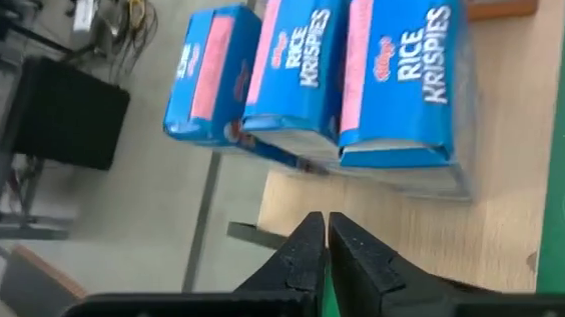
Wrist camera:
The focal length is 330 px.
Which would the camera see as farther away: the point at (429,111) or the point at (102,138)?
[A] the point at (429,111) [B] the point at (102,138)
B
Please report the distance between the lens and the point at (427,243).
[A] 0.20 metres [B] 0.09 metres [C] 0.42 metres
A
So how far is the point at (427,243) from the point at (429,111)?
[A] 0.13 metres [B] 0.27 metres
A
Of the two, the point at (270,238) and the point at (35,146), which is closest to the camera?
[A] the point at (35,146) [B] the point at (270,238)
B
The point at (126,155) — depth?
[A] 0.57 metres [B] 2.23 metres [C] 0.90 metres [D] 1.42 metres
B
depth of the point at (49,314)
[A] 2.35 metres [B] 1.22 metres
A
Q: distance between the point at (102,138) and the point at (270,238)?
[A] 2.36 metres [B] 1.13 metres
A
